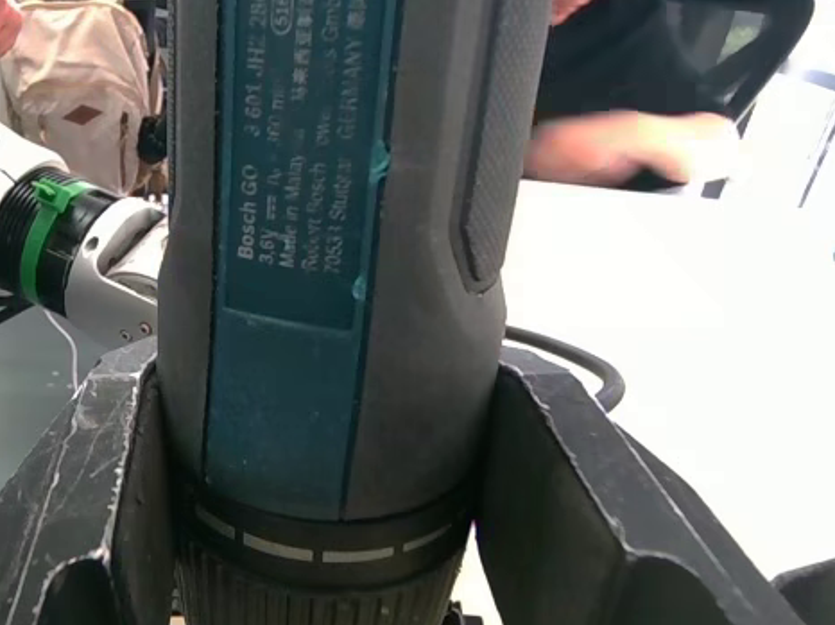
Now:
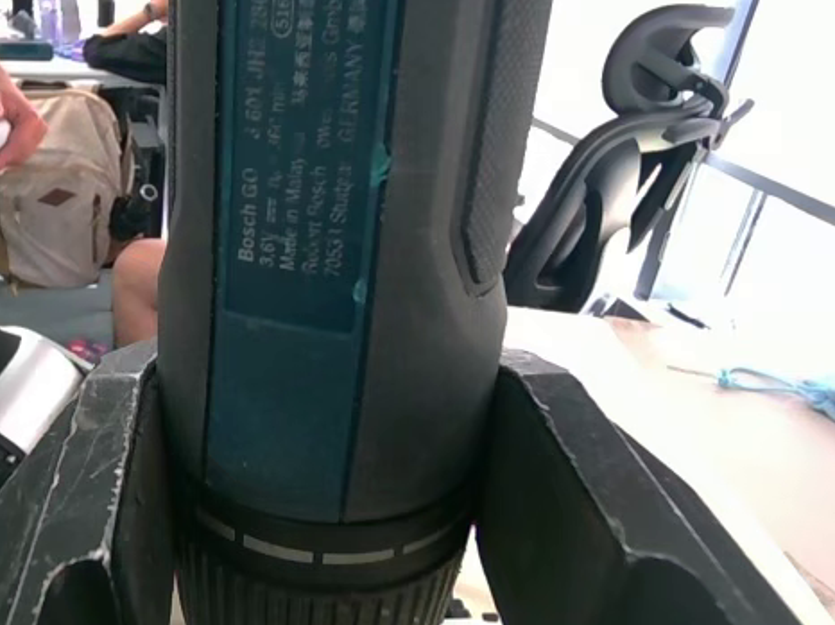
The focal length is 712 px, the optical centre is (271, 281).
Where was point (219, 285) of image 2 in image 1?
on the gripper
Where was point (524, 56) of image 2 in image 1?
on the gripper
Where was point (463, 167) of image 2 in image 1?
on the gripper
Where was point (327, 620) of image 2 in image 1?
on the gripper
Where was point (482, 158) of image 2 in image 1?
on the gripper
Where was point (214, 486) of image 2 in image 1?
on the gripper
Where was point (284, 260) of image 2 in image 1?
moved
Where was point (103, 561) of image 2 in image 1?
on the gripper
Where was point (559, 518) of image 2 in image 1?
on the gripper
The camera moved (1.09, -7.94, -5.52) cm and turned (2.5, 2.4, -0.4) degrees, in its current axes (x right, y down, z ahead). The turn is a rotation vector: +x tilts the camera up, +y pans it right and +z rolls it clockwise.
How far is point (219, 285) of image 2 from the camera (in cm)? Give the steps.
In image 1: it moves with the camera, so can't triangulate
Depth by eye ≈ 6.7 cm
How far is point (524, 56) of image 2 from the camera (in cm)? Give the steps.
In image 1: it moves with the camera, so can't triangulate
Depth by eye ≈ 6.1 cm
